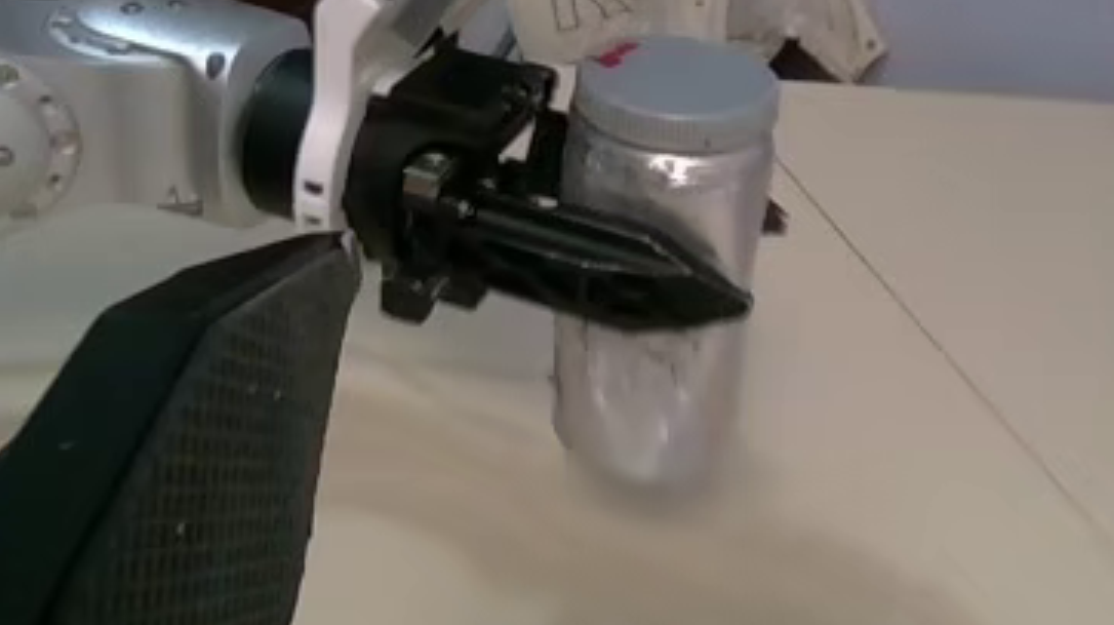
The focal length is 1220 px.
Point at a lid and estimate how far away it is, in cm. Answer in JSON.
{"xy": [660, 93], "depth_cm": 31.6}
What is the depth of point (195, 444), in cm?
7.1
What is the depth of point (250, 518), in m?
0.078
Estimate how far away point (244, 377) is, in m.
0.078
